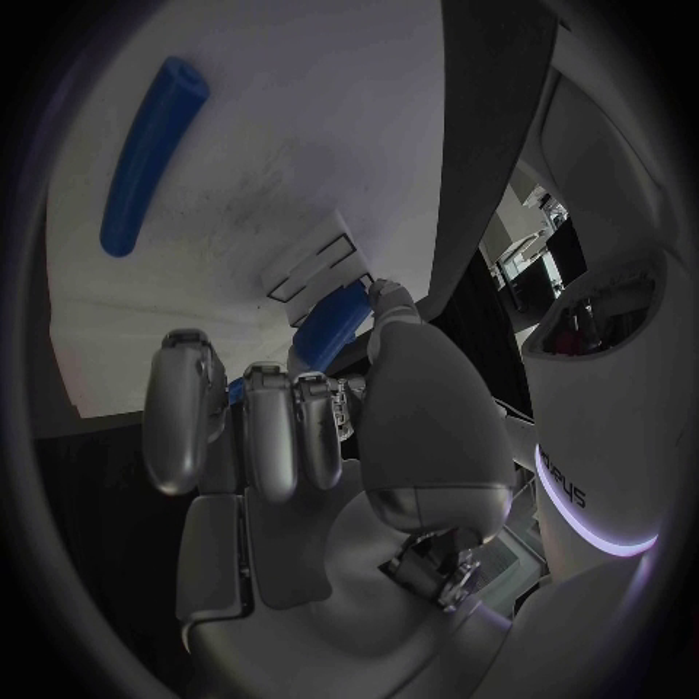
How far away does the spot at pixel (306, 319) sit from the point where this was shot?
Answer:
About 13.3 cm.
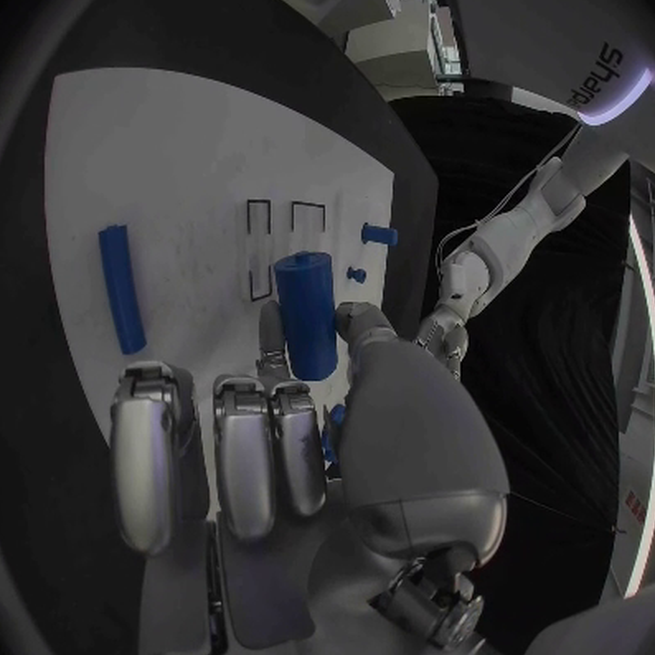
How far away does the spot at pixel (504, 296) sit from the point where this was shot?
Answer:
About 80.3 cm.
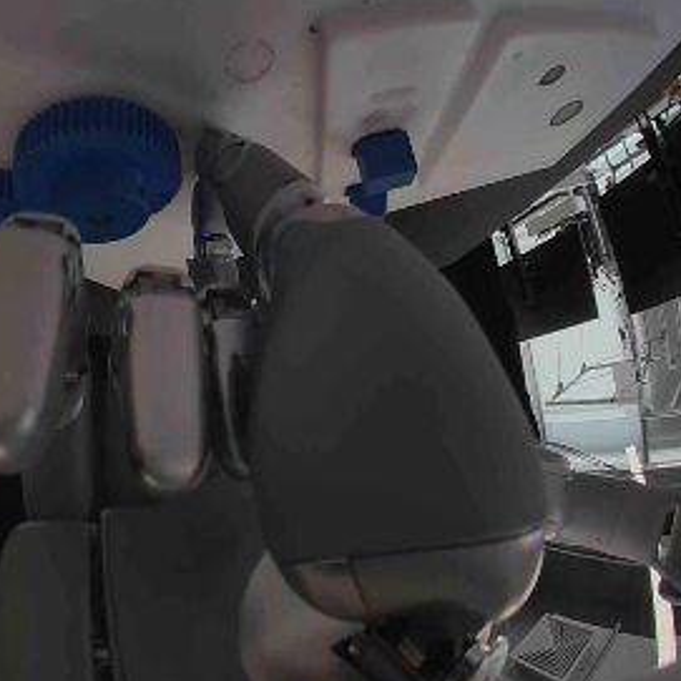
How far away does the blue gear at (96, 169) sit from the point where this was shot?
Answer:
About 7.6 cm.
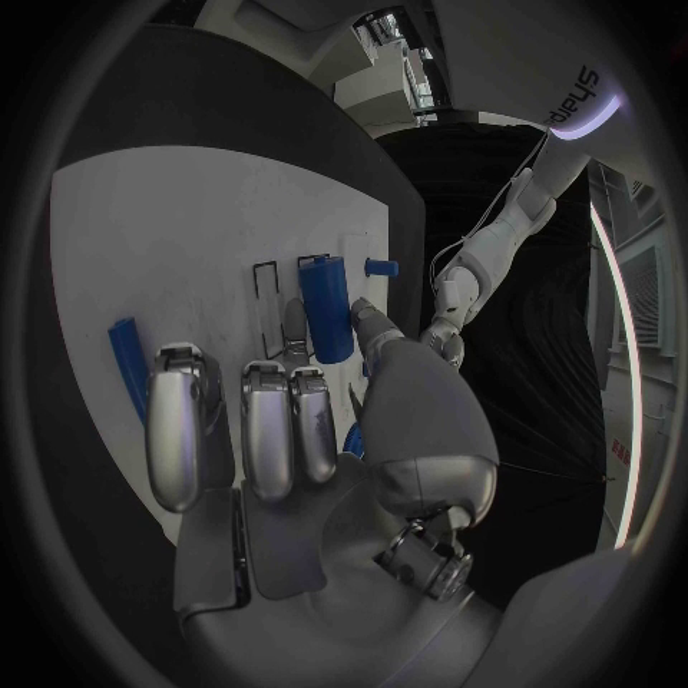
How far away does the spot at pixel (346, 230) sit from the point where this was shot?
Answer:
About 20.6 cm.
